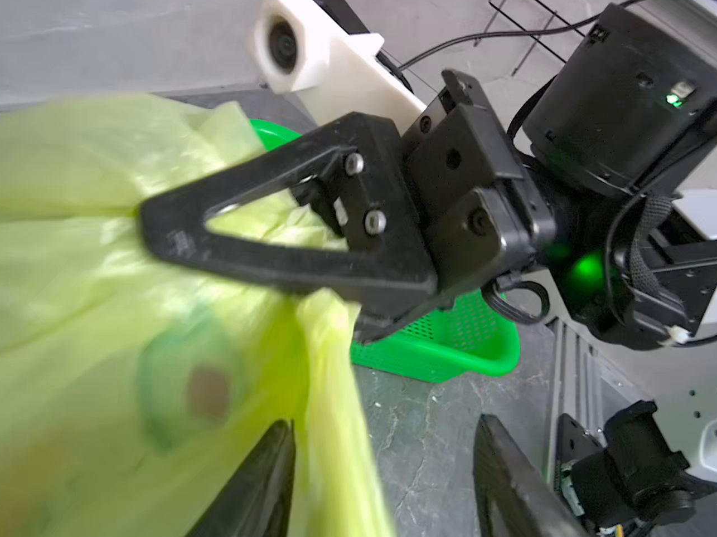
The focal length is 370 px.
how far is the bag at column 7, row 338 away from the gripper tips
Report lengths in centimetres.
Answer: Roughly 8.5 centimetres
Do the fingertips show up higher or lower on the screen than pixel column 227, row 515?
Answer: Higher
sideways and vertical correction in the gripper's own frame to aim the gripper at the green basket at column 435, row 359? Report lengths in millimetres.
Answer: 53 millimetres right / 191 millimetres down
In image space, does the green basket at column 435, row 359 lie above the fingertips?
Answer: Yes
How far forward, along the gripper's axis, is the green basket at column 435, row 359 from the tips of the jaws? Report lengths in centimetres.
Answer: Roughly 22.3 centimetres
